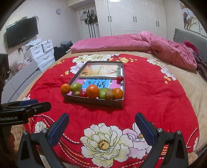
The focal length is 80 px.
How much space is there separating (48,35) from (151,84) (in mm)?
2422

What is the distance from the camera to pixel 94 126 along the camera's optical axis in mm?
210

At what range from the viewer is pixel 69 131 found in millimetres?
198

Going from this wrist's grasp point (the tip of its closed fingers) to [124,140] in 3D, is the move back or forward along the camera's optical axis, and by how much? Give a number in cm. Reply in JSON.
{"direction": "forward", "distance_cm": 3.4}

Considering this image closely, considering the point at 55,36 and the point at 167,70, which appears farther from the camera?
the point at 55,36

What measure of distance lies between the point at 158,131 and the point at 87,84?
0.327 metres

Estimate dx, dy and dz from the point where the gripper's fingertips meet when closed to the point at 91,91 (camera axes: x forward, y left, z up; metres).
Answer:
(0.097, 0.032, 0.033)

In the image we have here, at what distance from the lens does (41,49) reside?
1.004m

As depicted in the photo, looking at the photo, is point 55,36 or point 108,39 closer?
point 108,39

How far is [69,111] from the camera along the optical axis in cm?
25.1

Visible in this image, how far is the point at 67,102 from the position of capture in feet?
0.916

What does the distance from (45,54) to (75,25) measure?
7.564ft

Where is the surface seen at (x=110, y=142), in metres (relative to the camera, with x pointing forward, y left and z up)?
(0.168, -0.021, -0.130)

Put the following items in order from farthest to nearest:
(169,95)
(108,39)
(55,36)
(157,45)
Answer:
(55,36), (108,39), (157,45), (169,95)

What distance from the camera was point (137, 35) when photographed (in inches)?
35.22

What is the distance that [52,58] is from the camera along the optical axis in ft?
4.315

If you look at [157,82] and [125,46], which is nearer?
[157,82]

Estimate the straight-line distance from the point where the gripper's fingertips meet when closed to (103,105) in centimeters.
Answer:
12.6

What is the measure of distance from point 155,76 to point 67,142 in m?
0.462

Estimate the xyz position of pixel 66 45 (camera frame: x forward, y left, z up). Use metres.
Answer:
(1.835, 1.047, 1.289)

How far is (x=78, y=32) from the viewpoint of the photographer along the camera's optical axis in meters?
2.603

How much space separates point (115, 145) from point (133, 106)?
5.27 inches

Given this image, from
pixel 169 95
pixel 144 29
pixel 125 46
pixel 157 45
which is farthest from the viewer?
pixel 144 29

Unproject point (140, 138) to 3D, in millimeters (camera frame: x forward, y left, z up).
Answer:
(156, -94, -121)

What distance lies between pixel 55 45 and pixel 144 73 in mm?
2413

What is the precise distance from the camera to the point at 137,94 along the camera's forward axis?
10.88 inches

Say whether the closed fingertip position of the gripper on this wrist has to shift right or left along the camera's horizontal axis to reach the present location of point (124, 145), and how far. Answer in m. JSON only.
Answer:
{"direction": "right", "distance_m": 0.053}
